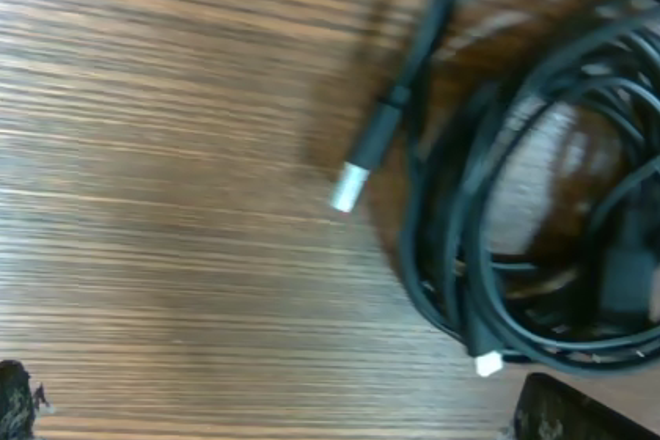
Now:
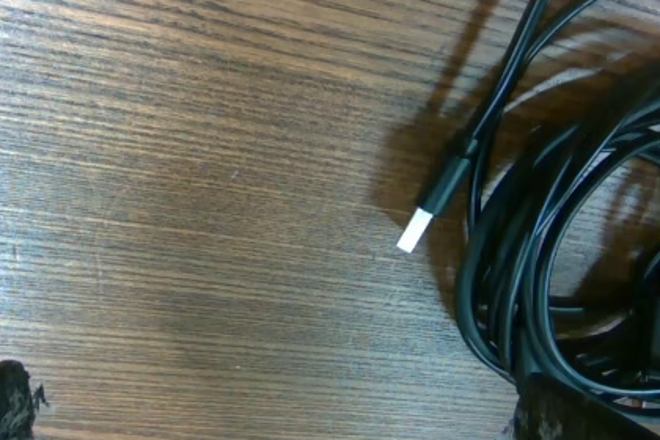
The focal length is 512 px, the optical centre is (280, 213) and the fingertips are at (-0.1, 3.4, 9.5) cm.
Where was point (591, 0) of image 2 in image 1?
out of view
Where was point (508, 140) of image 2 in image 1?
[445, 90]
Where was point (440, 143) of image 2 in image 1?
[370, 95]
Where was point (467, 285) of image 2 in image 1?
[407, 246]
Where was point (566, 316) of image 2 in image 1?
[518, 274]
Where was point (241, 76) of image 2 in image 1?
[151, 29]
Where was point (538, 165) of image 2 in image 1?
[470, 116]
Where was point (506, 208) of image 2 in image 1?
[443, 161]
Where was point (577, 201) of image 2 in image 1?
[513, 153]
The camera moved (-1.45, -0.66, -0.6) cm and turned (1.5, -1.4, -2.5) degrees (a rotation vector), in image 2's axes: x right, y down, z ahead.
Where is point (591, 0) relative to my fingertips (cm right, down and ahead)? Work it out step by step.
Match in image 1: out of view, so can't triangulate
Depth: about 11.9 cm
Right of the camera = (x - centre x) * depth / focal length = (591 - 280) * 11.9 / 512 = 7.2 cm
Down from the camera = (y - centre y) * depth / focal length = (0 - 213) * 11.9 / 512 = -5.0 cm
Offset = (right, down, depth) - fingertips = (7.2, -5.0, 11.9) - (-0.1, 3.4, 9.5) = (7.3, -8.4, 2.4) cm
Between the fingers? no
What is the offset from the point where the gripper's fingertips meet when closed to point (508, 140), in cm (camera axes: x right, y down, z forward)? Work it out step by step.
Match in image 1: (445, 90)
Lens distortion: small
Corrected for the turn = (445, 90) rotated by (-1.5, 1.4, 2.5) degrees = (463, 111)
Disparity in x = 463 - 508 = -45 px
Pixels from centre = 463 - 280 = 183 px
Depth = (focal length * move right - pixels from centre * move ahead) / disparity = (512 * (-1.45) - 183 * (-0.6)) / (-45) = (-742.4 - (-109.8)) / (-45) = -632.6 / (-45) = 14.1 cm
Right of the camera = (x - centre x) * depth / focal length = (508 - 280) * 14.1 / 512 = 6.3 cm
Down from the camera = (y - centre y) * depth / focal length = (140 - 213) * 14.1 / 512 = -2.0 cm
Offset = (right, down, depth) - fingertips = (6.3, -2.0, 14.1) - (-0.1, 3.4, 9.5) = (6.4, -5.4, 4.6) cm
Between the fingers? no
